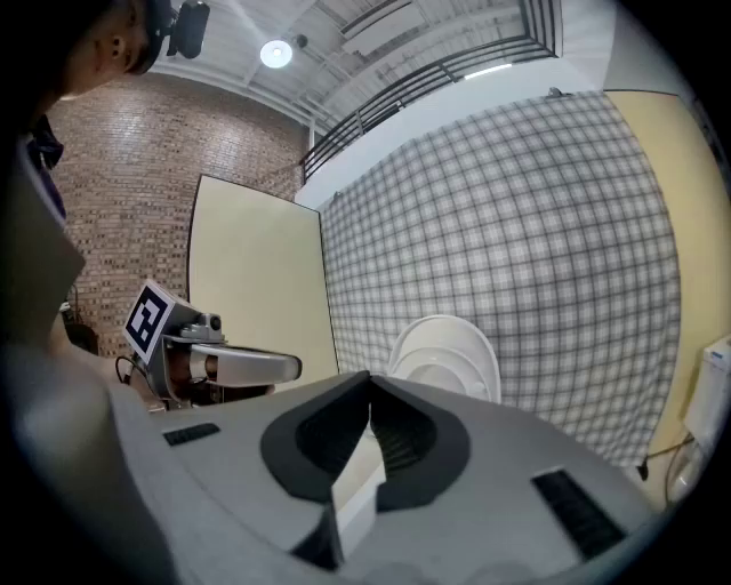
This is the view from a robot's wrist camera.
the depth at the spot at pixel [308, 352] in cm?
110 centimeters
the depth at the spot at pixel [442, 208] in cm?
64 centimeters
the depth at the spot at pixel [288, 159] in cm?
251 centimeters
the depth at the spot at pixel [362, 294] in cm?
101 centimeters
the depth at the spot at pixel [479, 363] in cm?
39 centimeters
